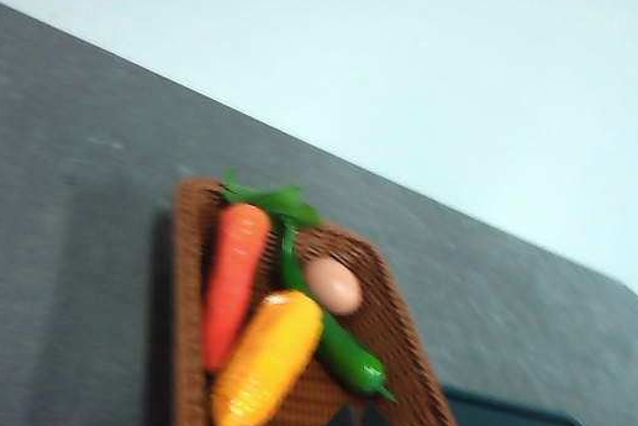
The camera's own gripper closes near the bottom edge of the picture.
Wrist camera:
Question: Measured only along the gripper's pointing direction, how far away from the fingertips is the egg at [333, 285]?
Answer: About 13 in.

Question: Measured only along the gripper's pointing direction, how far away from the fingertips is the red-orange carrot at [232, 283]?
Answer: About 10 in.

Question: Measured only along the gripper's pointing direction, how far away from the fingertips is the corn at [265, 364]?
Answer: About 8 in.

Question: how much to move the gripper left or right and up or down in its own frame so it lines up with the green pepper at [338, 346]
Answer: Left 1 in, then down 5 in.

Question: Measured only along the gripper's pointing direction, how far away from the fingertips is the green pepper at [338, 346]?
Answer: About 11 in.

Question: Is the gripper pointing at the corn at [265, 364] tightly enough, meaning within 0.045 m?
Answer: No.

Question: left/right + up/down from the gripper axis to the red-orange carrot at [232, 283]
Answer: Left 4 in, then down 3 in.

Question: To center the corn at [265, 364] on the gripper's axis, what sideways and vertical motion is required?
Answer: Left 2 in, then down 4 in.

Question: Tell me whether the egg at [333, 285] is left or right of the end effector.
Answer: Left.

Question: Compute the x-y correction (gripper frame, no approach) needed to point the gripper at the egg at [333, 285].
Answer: Left 1 in, then down 4 in.

